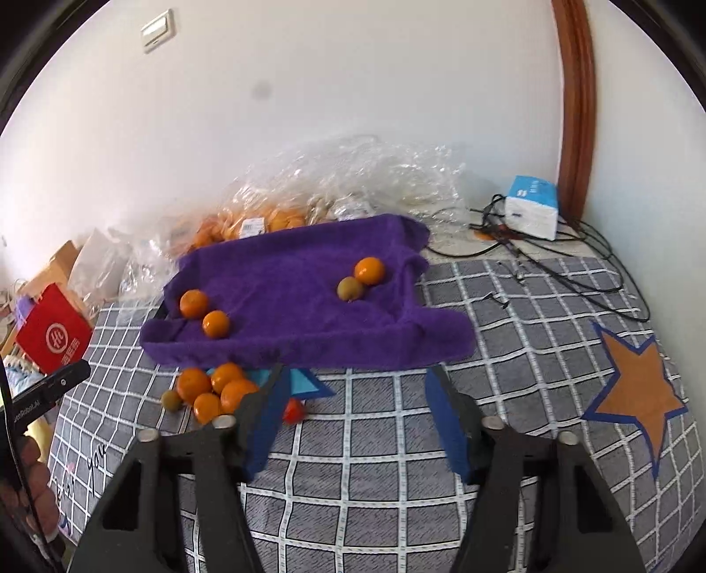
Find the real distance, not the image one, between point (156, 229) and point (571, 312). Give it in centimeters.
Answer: 67
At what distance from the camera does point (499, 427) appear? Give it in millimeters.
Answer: 69
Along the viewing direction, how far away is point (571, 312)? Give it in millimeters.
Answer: 241
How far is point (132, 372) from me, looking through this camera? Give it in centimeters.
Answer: 27
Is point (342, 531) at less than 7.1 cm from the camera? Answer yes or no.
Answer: No
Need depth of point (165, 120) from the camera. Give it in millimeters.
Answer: 375
